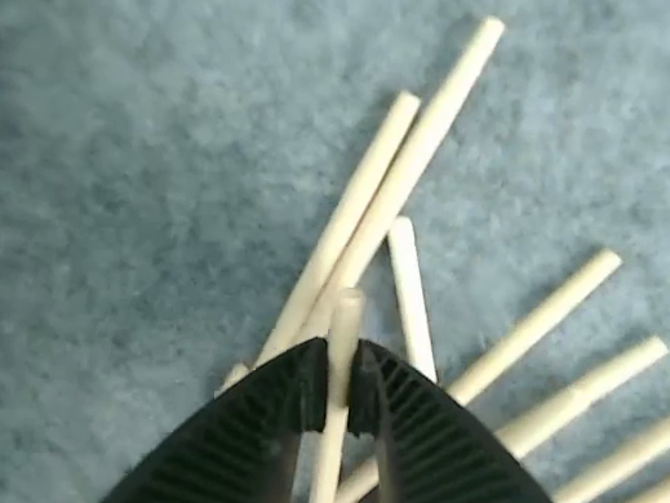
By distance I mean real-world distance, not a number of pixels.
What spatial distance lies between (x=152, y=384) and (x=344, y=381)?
5.2cm

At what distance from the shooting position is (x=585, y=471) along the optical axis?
149mm

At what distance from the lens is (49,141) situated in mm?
126

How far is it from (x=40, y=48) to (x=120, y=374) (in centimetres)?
7.6

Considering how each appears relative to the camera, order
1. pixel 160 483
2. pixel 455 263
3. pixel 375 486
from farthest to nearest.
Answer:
pixel 375 486 > pixel 455 263 > pixel 160 483

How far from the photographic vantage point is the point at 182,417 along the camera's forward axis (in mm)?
152

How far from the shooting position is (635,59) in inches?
4.24

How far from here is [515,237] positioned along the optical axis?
124 mm

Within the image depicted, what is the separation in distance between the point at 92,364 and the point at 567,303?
11.4 cm

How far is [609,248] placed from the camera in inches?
4.85

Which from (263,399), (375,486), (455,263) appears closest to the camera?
(263,399)

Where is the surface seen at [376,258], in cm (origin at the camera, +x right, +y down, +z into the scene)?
(0.9, 0.2, 13.0)

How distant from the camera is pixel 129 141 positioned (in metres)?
0.124

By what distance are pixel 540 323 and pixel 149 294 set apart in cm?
9.0

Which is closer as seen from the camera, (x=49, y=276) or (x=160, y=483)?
(x=160, y=483)

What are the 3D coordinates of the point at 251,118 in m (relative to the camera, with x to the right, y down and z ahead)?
(-0.017, -0.027, 0.120)

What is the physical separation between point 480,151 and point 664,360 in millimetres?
69

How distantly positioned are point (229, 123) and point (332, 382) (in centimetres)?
5.9

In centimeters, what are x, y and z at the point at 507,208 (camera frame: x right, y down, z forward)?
(3.7, -0.9, 12.2)

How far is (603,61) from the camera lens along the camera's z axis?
0.108m

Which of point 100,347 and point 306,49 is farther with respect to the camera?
point 100,347

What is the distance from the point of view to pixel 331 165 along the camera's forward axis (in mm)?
122

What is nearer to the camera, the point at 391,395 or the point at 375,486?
the point at 391,395
